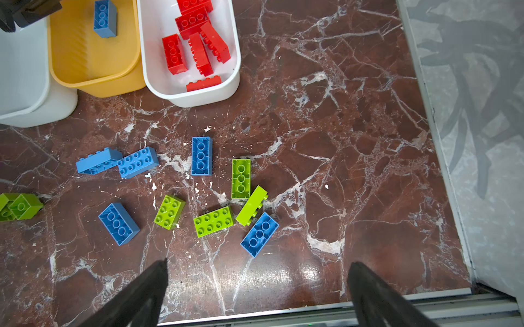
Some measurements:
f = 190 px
TCP advance needed to reach the loose legos: 24.8 cm
lateral correction for the loose legos: left
